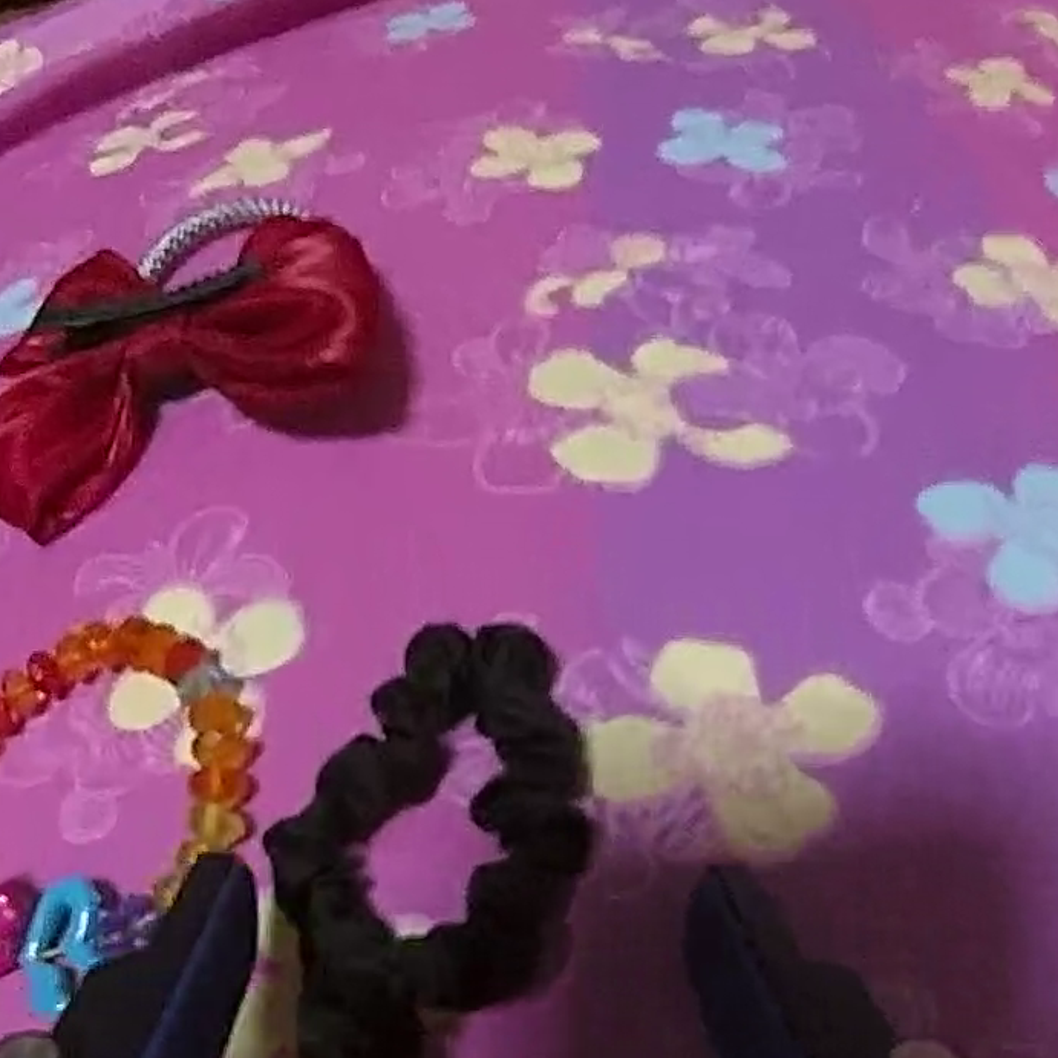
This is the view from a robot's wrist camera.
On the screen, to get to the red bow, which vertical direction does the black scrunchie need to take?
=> Up.
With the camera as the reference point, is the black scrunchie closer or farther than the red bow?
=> Closer.
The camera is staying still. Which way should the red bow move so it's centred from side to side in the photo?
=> Right.
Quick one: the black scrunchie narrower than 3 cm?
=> No.
